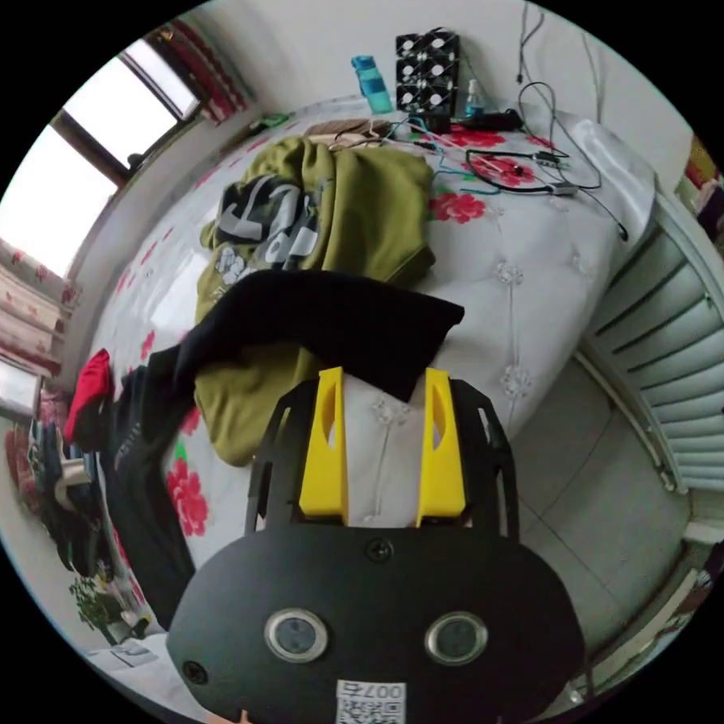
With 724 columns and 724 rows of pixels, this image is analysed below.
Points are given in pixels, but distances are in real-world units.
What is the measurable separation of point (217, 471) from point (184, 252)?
0.733 meters

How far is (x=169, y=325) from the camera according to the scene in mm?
481

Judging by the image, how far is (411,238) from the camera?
304 mm

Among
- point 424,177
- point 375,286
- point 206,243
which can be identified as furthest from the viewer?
point 206,243

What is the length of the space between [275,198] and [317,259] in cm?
22.5

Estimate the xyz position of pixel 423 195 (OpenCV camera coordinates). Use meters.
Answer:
(0.103, -0.291, 0.325)

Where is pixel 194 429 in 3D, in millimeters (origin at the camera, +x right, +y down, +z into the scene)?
(-313, 120, 342)

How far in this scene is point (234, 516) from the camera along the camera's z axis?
264 millimetres

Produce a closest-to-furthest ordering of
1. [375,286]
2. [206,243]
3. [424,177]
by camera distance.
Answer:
[375,286]
[424,177]
[206,243]

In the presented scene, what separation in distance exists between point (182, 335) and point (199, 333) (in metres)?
0.221

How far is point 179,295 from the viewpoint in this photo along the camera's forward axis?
50.7 cm

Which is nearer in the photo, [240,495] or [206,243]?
[240,495]

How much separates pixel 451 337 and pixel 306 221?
353 millimetres

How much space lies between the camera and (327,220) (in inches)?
13.62

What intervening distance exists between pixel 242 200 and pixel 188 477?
1.915 feet

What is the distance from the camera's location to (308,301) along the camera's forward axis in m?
0.242

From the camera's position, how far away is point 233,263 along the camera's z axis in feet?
1.391

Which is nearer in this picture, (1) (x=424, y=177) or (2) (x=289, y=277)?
(2) (x=289, y=277)

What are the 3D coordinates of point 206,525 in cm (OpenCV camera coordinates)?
(-27.7, 27.9, 27.6)

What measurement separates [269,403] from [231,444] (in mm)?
86

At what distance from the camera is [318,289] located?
23.8 cm

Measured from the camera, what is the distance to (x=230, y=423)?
0.976 ft

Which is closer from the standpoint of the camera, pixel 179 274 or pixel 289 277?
pixel 289 277
